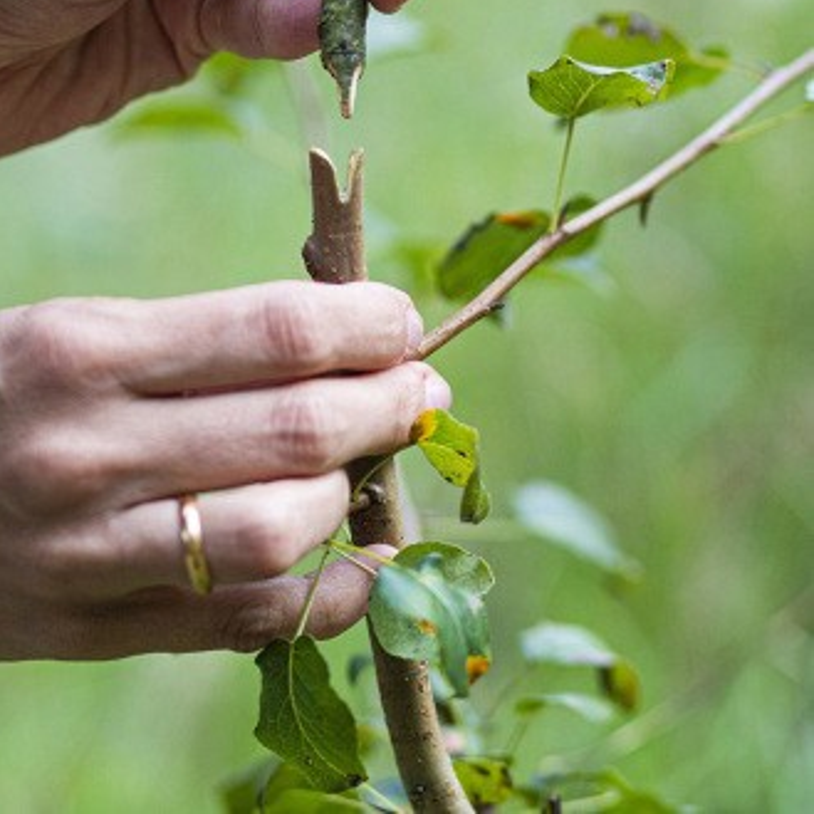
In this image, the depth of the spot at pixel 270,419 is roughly 22 in.
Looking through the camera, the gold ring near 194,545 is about 22 in away.
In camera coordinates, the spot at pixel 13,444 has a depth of 22 in.
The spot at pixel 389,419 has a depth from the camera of 23 in.
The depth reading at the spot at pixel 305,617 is 23 in.
